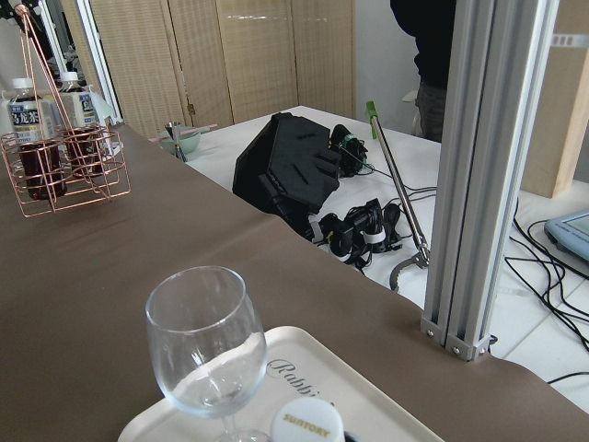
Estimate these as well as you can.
Which is nearer to the camera, would you say: the spot at 270,105 or the spot at 121,296?
Options: the spot at 270,105 | the spot at 121,296
=> the spot at 121,296
Between the spot at 548,377 and the spot at 205,401, which is nearer the lens?
Options: the spot at 548,377 | the spot at 205,401
=> the spot at 205,401
Where along the depth axis is the spot at 327,137, counting from the camera?
Options: 96 centimeters | 268 centimeters | 161 centimeters
=> 96 centimeters
If you measured straight from the spot at 514,337 to the spot at 121,296 with a ruler, what would you get?
Options: 7 centimeters | 57 centimeters | 14 centimeters | 28 centimeters
=> 57 centimeters
